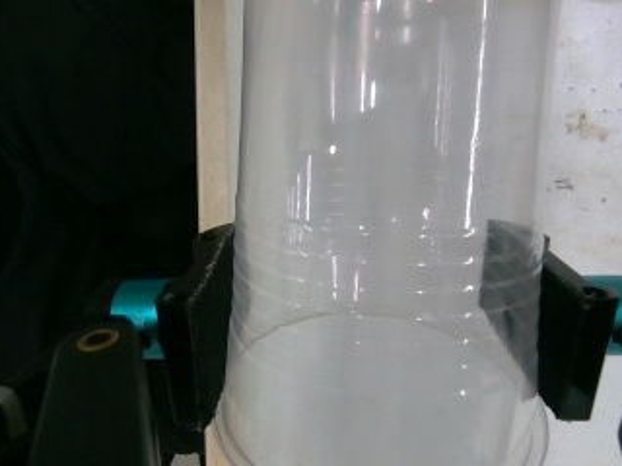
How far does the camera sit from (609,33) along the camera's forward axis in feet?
0.673

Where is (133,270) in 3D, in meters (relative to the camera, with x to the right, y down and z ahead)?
(-0.135, 0.029, 0.324)

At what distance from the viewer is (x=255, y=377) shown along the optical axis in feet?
0.302

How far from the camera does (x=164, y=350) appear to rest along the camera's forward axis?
77 millimetres

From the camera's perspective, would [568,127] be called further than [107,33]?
No

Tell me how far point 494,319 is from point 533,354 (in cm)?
1.2

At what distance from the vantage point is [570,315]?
0.078m

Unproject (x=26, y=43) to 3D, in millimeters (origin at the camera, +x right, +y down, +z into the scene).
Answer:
(-213, -142, 319)

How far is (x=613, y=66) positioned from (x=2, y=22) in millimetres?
404

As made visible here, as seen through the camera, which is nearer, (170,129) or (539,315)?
(539,315)

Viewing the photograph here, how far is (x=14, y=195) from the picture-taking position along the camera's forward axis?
31.2cm

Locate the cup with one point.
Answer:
[383, 166]

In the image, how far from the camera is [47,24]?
320mm

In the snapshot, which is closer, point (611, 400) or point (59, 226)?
point (611, 400)

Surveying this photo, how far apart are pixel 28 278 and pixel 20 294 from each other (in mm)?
12

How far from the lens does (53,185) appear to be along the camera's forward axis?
0.320 m

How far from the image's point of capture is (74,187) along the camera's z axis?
0.323 m

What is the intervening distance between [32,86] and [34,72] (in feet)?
0.034
